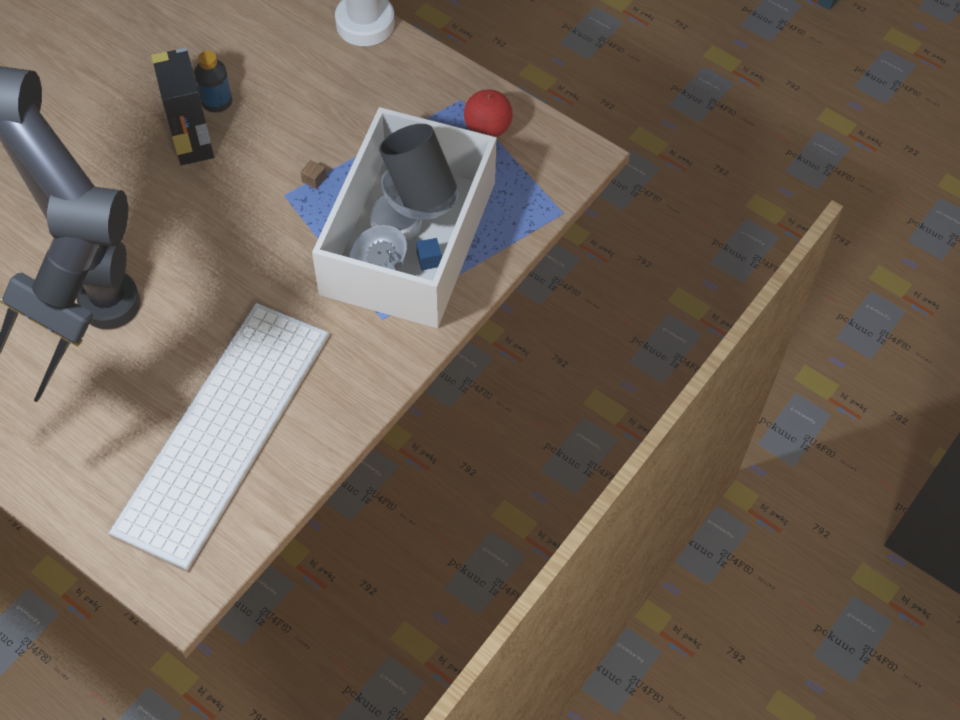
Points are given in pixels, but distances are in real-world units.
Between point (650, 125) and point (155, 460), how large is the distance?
183.6 cm

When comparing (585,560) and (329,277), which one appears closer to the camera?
(585,560)

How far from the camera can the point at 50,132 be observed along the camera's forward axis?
1731mm

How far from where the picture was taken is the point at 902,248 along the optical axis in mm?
3331

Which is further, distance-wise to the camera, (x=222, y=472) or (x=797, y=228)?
(x=797, y=228)

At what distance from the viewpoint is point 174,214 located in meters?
2.328

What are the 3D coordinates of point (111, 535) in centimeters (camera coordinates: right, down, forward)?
(-53.2, 25.3, 203.3)

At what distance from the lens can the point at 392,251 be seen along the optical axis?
2.250 meters

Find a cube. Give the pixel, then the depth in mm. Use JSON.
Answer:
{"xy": [313, 174], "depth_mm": 2333}

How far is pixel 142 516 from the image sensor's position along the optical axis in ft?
6.692

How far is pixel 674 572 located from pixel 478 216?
1.001 m

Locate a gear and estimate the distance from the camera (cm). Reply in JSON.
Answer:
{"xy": [379, 253], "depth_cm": 226.2}

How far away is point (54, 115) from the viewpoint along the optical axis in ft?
7.969

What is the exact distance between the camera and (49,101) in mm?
2444

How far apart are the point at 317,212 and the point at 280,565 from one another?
0.902m

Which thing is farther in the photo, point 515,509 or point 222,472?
point 515,509

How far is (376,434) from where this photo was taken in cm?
212.9

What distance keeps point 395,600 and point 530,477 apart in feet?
1.298

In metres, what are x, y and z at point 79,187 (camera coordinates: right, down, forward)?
(-0.494, -0.213, 1.738)
